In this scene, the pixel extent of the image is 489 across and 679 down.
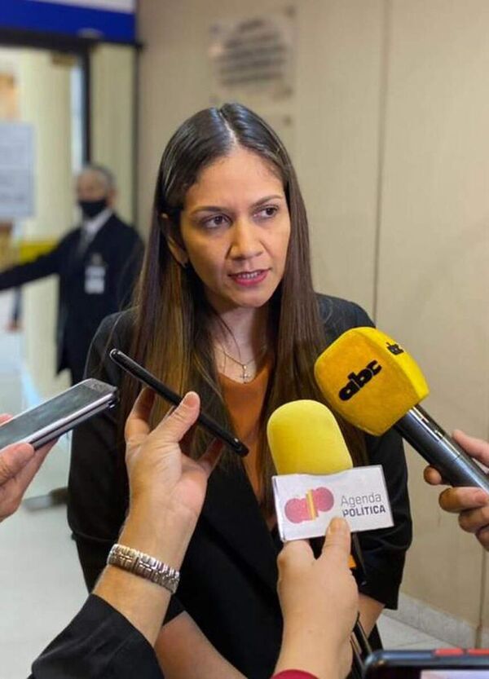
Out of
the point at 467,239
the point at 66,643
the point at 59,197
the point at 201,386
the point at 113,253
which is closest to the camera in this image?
the point at 66,643

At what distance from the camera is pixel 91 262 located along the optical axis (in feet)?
12.6

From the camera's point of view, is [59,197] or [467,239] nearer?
[467,239]

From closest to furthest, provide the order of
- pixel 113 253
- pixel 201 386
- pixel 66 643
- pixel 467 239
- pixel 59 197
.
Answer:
pixel 66 643 → pixel 201 386 → pixel 467 239 → pixel 113 253 → pixel 59 197

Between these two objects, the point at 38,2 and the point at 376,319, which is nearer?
the point at 376,319

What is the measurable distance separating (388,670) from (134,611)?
0.95 feet

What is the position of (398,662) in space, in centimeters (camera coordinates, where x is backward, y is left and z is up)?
(-61, -11, -24)

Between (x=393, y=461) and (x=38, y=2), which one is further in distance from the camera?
(x=38, y=2)

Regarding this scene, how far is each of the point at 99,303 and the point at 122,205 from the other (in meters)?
0.73

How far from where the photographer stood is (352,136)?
9.10ft

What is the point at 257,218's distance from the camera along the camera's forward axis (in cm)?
119

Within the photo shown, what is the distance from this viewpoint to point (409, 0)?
8.29ft

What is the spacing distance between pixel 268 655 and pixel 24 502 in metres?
2.18

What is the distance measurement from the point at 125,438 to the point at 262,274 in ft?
1.21

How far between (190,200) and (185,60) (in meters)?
2.88

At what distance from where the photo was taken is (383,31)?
263 cm

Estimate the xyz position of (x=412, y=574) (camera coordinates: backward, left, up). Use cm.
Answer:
(-263, -53, -75)

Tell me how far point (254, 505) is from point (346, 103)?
196 cm

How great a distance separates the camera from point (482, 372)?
7.82ft

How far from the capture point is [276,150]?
1.22m

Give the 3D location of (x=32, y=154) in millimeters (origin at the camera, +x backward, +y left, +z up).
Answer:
(-4473, 1145, 997)

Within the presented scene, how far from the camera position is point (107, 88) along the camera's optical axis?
4285 mm

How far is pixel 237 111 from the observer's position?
1.23 metres
